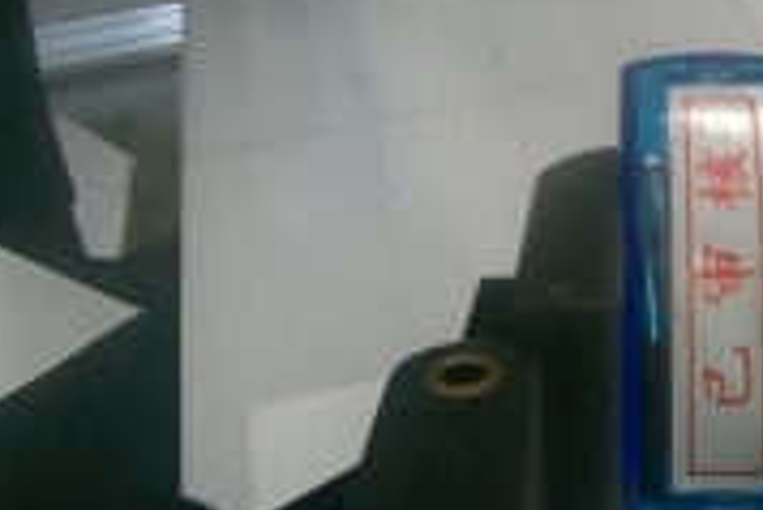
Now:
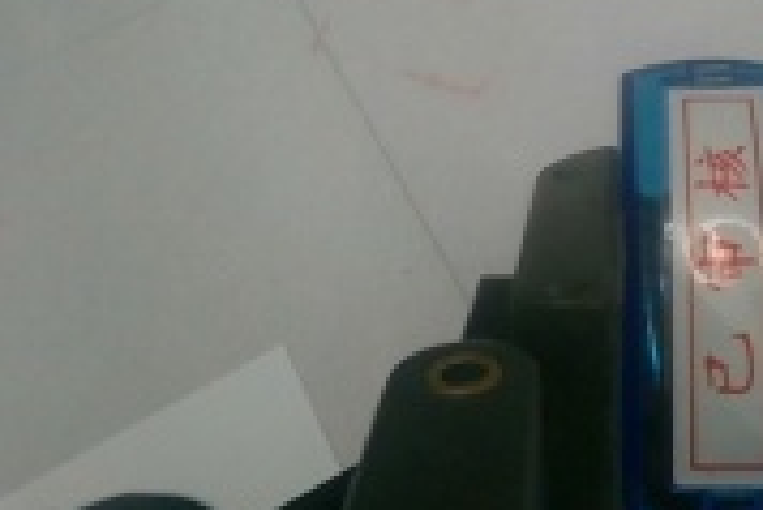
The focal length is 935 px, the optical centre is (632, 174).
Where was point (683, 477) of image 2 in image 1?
moved
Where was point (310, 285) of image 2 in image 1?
out of view
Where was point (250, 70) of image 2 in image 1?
hidden
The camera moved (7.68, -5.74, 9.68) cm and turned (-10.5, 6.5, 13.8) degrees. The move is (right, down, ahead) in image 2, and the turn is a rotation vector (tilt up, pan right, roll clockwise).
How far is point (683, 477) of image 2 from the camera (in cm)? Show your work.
In image 1: it moved, so can't triangulate
Depth ≈ 8.2 cm
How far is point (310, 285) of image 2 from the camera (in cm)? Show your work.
In image 1: out of view, so can't triangulate
Depth ≈ 18.6 cm
